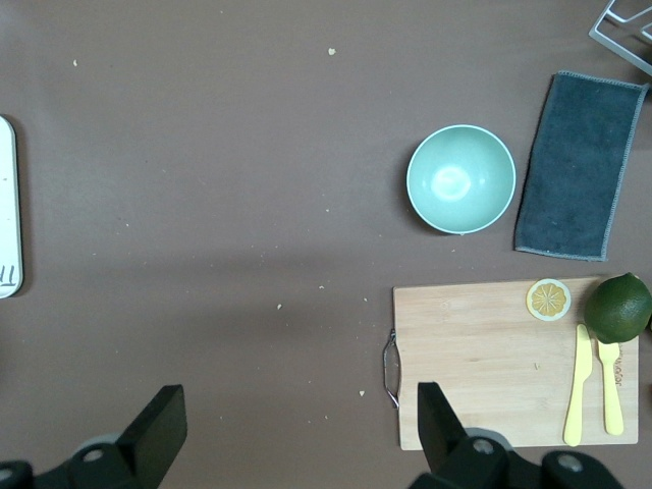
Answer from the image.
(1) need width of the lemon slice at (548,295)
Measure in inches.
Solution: about 2.3 in
